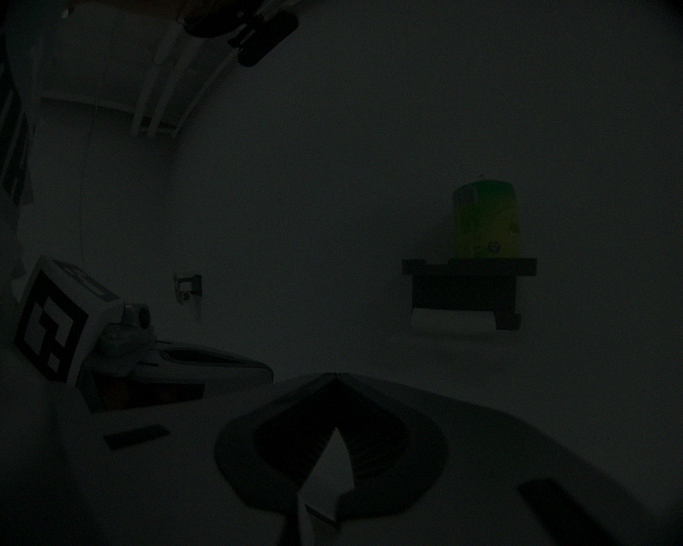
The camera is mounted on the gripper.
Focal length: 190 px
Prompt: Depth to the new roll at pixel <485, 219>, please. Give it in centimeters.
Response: about 19.5 cm

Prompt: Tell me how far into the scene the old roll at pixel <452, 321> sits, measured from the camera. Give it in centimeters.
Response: about 21.1 cm

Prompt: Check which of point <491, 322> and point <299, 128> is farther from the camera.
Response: point <299, 128>

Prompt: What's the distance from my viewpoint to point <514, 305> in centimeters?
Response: about 23.7 cm

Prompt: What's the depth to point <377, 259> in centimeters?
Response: about 36.0 cm

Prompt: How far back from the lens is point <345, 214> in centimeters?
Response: about 39.5 cm

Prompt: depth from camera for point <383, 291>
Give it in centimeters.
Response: about 35.3 cm

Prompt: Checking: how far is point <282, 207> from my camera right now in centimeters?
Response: about 49.4 cm

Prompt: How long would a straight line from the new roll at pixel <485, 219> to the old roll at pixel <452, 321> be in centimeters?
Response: about 13.0 cm

